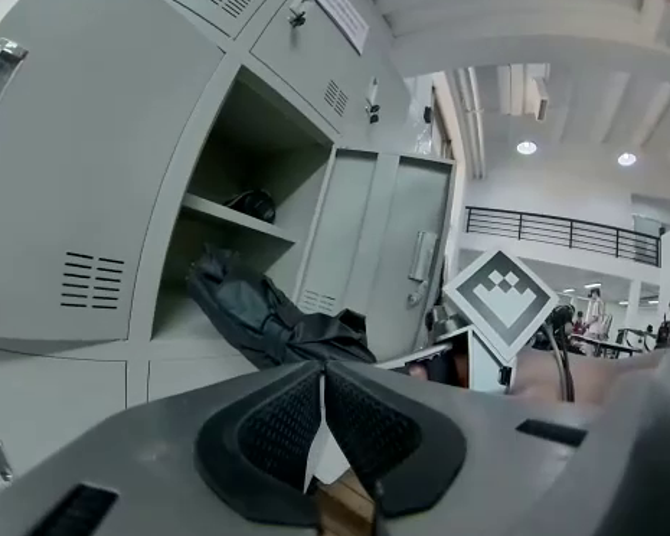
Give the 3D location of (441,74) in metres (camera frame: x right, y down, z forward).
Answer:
(1.983, -3.405, 2.875)

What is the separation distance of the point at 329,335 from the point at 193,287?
15.2 cm

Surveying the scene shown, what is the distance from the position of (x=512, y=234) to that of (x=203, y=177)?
723.9 centimetres

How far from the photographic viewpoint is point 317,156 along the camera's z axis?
47.4 centimetres

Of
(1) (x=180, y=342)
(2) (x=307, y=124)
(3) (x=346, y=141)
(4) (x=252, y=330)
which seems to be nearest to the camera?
(4) (x=252, y=330)

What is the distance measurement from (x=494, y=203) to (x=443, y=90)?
3.751 m

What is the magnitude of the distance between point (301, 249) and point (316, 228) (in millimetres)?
60

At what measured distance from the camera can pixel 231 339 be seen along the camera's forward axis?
0.677ft

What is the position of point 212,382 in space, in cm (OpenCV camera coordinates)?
(-19.8, 19.3, 30.6)

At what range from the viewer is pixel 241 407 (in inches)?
2.48

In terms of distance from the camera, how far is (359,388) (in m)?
0.083

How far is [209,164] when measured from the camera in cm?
55.7

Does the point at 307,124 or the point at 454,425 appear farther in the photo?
the point at 307,124

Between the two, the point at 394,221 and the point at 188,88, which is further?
the point at 394,221

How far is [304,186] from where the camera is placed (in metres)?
0.487

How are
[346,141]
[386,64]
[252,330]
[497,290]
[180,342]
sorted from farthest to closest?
[386,64], [346,141], [180,342], [252,330], [497,290]

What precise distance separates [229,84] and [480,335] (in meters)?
0.400

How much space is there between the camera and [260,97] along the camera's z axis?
296 mm

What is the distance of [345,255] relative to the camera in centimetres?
41.5

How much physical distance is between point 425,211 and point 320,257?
0.222 m

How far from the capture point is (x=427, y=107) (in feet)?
6.908

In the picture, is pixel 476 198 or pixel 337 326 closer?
pixel 337 326

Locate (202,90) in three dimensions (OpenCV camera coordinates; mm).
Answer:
(-170, -233, 202)
